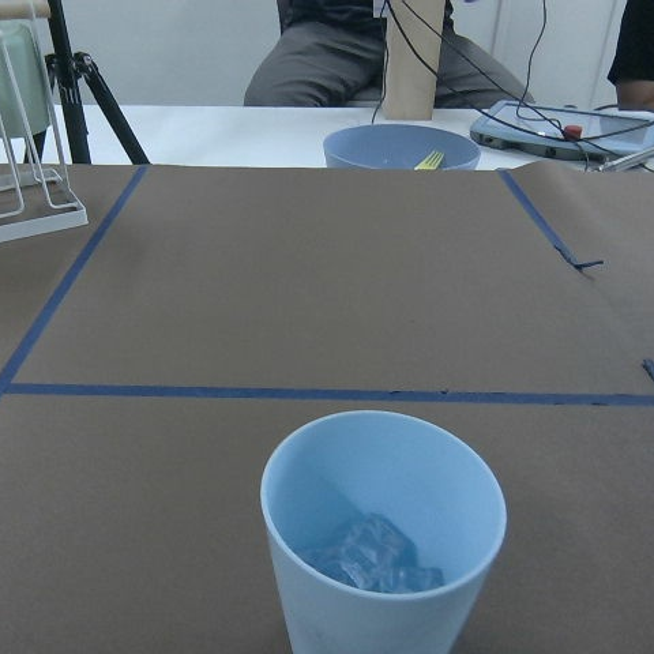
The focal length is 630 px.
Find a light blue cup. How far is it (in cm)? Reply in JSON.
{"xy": [395, 466], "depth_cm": 23.7}
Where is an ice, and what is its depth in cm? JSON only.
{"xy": [368, 555], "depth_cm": 23.7}
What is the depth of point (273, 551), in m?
0.192
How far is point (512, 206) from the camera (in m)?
0.621
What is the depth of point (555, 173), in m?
0.695
